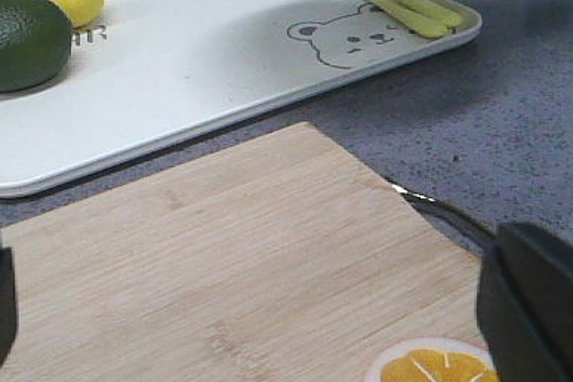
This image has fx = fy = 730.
Estimate the straight-line distance from the gripper tips to the white tray at x=200, y=48. Answer in a sentence.
Answer: Distance from the claw tips to the white tray at x=200, y=48 is estimated at 17.1 in.
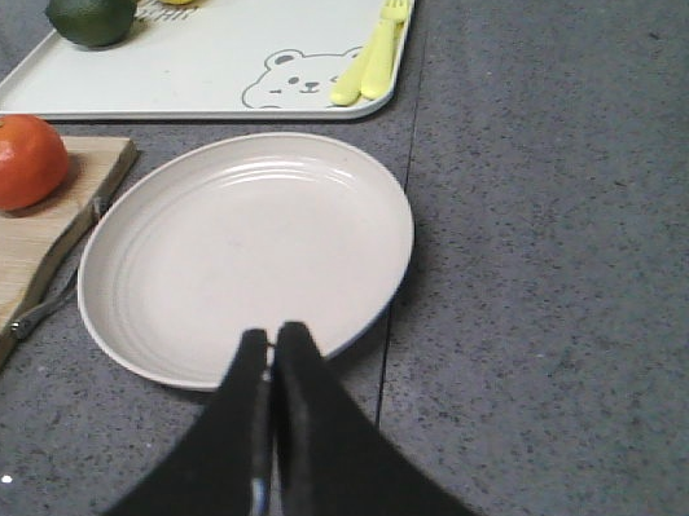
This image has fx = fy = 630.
Estimate the straight-line distance from the gripper tips to the glossy red-orange orange. Answer in a sentence.
Answer: Distance from the claw tips to the glossy red-orange orange is estimated at 14.6 in.
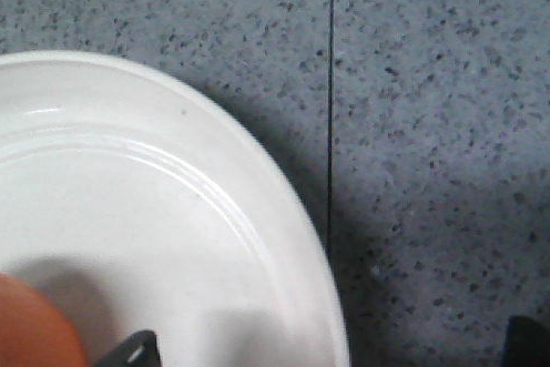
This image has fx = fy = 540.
Estimate the straight-line distance from the gripper tips to the glossy red-orange orange. Answer in a sentence.
Answer: Distance from the claw tips to the glossy red-orange orange is estimated at 3.0 in.
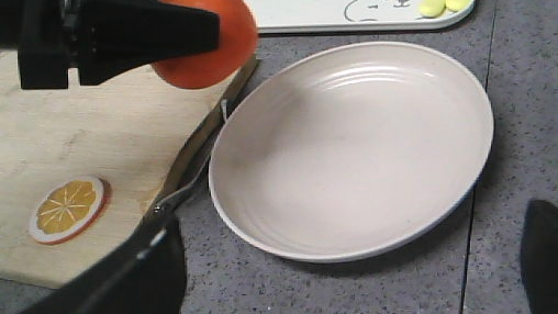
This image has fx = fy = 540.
Estimate the straight-line distance from the gripper tips to the wide off-white plate at x=359, y=145. Answer in a sentence.
Answer: Distance from the claw tips to the wide off-white plate at x=359, y=145 is estimated at 10.7 in.
